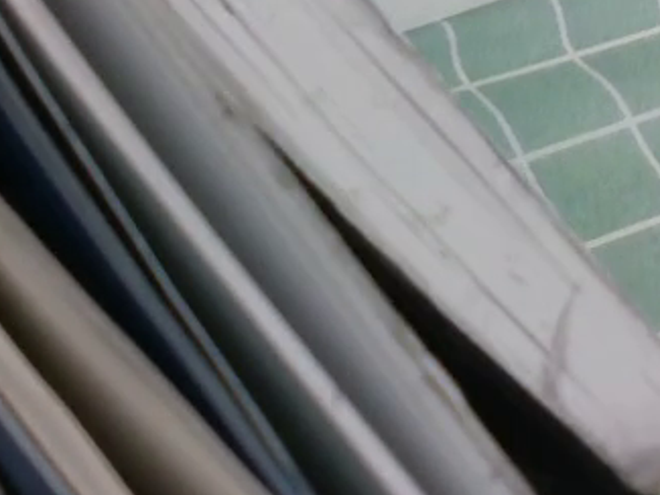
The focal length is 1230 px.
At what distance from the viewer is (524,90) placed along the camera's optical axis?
44.6 centimetres

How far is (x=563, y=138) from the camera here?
1.437 feet

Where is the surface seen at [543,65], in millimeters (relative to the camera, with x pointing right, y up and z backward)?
(78, 67, -453)

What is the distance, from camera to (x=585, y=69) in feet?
1.493

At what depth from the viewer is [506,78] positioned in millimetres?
448

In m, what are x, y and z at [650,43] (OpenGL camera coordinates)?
(0.121, 0.077, -0.466)

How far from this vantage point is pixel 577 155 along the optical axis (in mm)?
435

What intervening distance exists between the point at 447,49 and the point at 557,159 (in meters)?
0.058

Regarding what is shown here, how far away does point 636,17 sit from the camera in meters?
0.472

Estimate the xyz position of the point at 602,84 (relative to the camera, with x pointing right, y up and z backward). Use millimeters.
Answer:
(100, 60, -454)

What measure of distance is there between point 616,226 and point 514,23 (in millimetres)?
90

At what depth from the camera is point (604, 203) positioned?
0.427 meters

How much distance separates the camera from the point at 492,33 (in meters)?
0.457

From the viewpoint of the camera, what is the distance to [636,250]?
420 mm
